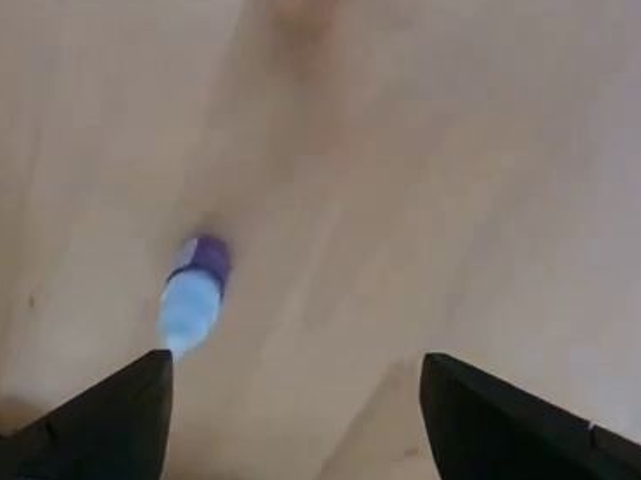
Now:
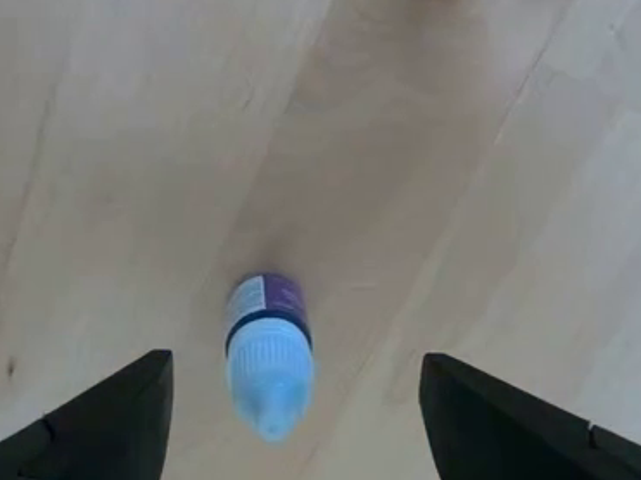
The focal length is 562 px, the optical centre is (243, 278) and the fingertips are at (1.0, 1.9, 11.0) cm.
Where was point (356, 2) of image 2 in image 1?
[251, 39]
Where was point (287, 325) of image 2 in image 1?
[206, 276]
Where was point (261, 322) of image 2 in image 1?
[185, 273]
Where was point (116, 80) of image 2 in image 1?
[85, 109]
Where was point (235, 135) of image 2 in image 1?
[173, 139]
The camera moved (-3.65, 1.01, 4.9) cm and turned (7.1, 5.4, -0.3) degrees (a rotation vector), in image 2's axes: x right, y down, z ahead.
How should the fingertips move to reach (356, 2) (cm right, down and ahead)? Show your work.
Match in image 1: (251, 39)
Lens distortion: small
Corrected for the turn = (251, 39) rotated by (-7.1, -5.4, 0.3) degrees = (200, 117)
Parallax in x = 200 - 356 = -156 px
Pixels from centre = 200 - 243 = -43 px
Depth = (focal length · move right - pixels from centre · move ahead) / parallax = (562 · (-3.65) - (-43) · 4.9) / (-156) = (-2051.3 - (-210.7)) / (-156) = -1840.6 / (-156) = 11.8 cm
Right of the camera = (x - centre x) · depth / focal length = (356 - 243) · 11.8 / 562 = 2.4 cm
Down from the camera = (y - centre y) · depth / focal length = (2 - 278) · 11.8 / 562 = -5.8 cm
Offset = (right, down, depth) - fingertips = (2.4, -5.8, 11.8) - (1.0, 1.9, 11.0) = (1.4, -7.7, 0.8) cm
Between the fingers? no
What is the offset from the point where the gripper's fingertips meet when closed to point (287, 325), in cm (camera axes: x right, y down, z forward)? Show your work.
Match in image 1: (206, 276)
Lens distortion: small
Corrected for the turn = (206, 276) rotated by (-7.1, -5.4, 0.3) degrees = (152, 346)
Parallax in x = 152 - 287 = -135 px
Pixels from centre = 152 - 243 = -91 px
Depth = (focal length · move right - pixels from centre · move ahead) / parallax = (562 · (-3.65) - (-91) · 4.9) / (-135) = (-2051.3 - (-445.9)) / (-135) = -1605.4 / (-135) = 11.9 cm
Right of the camera = (x - centre x) · depth / focal length = (287 - 243) · 11.9 / 562 = 0.9 cm
Down from the camera = (y - centre y) · depth / focal length = (325 - 278) · 11.9 / 562 = 1.0 cm
Offset = (right, down, depth) - fingertips = (0.9, 1.0, 11.9) - (1.0, 1.9, 11.0) = (-0.1, -0.9, 0.9) cm
Between the fingers? maybe
